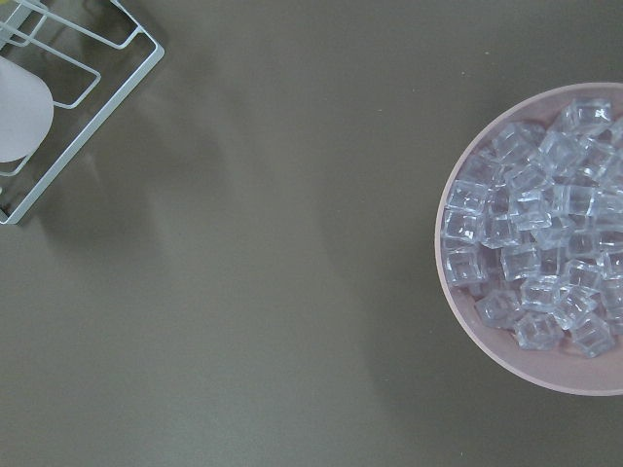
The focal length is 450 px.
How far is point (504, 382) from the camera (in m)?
0.391
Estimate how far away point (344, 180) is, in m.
0.400
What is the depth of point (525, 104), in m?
0.291
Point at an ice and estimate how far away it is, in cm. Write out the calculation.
Position in the image: (591, 336)
Endpoints: (578, 321), (606, 349)
Span in pixels = √((606 - 578)² + (349 - 321)²) = 40 px
Actual span ≈ 2.8 cm
Depth = focal length · actual span / span in pixels = 450 · 2.8 / 40 = 31.5 cm
